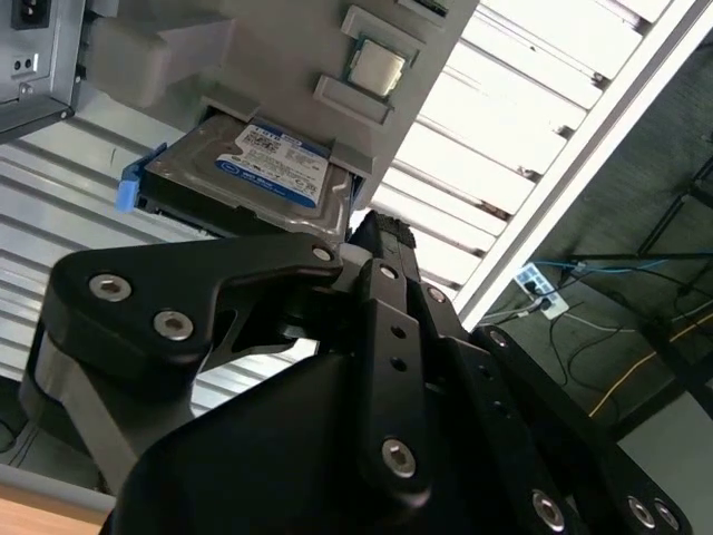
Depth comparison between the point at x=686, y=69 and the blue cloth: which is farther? This photo doesn't show any blue cloth.
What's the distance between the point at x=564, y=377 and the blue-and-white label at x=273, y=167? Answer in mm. The segment joining the point at x=564, y=377 and the blue-and-white label at x=273, y=167 has a length of 1618mm.
